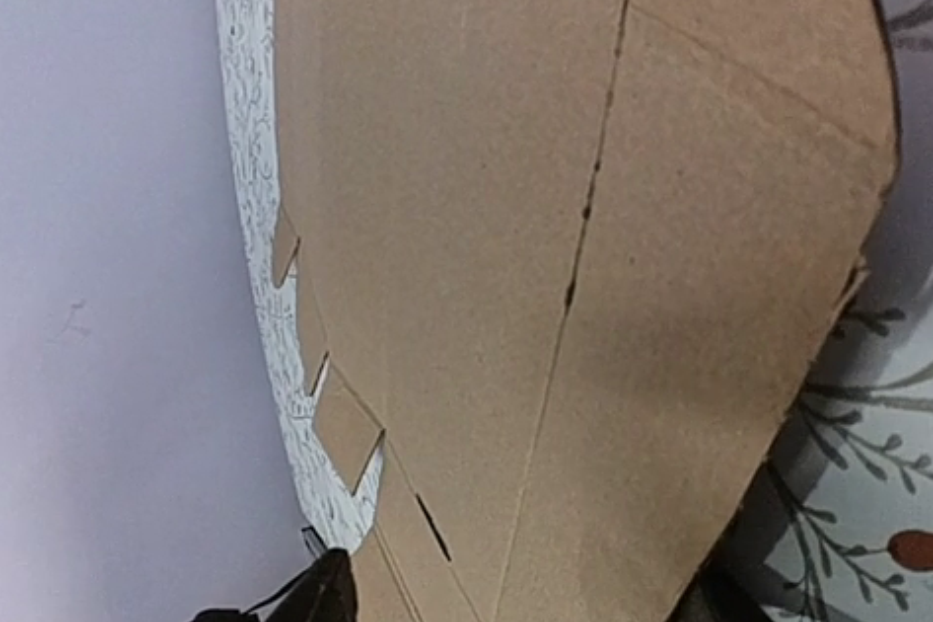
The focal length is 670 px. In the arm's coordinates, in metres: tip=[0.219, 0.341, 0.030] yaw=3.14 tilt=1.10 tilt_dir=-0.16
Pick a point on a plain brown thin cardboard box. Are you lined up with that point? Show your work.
Plain brown thin cardboard box: pixel (586, 176)
Going straight down, the gripper lands at: (606, 539)
Error right in the picture ~ -0.011 m
Error up in the picture ~ 0.058 m
Picture right, in the arm's axes = (cos(yaw), sin(yaw)) = (cos(3.14), sin(3.14)) = (-1.000, 0.002)
Picture up, in the arm's axes = (-sin(yaw), cos(yaw)) = (-0.002, -1.000)
Move = error right * picture right + error up * picture up = -0.011 * (-1.000, 0.002) + 0.058 * (-0.002, -1.000) = (0.011, -0.058) m
New position = tip + move = (0.219, 0.341) + (0.011, -0.058) = (0.230, 0.283) m
Length of the move = sqrt(0.011**2 + (-0.058)**2) = 0.059 m
Lined up (within 0.02 m)? 0.059 >= 0.02, so no
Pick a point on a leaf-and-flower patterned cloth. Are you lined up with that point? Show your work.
Leaf-and-flower patterned cloth: pixel (932, 532)
Going straight down, the gripper lands at: (606, 539)
Error right in the picture ~ 0.047 m
Error up in the picture ~ 0.030 m
Picture right, in the arm's axes = (cos(yaw), sin(yaw)) = (cos(3.14), sin(3.14)) = (-1.000, 0.002)
Picture up, in the arm's axes = (-sin(yaw), cos(yaw)) = (-0.002, -1.000)
Move = error right * picture right + error up * picture up = 0.047 * (-1.000, 0.002) + 0.030 * (-0.002, -1.000) = (-0.047, -0.030) m
New position = tip + move = (0.219, 0.341) + (-0.047, -0.030) = (0.172, 0.311) m
Length of the move = sqrt((-0.047)**2 + (-0.030)**2) = 0.056 m
Lined up (within 0.02 m)? 0.056 >= 0.02, so no
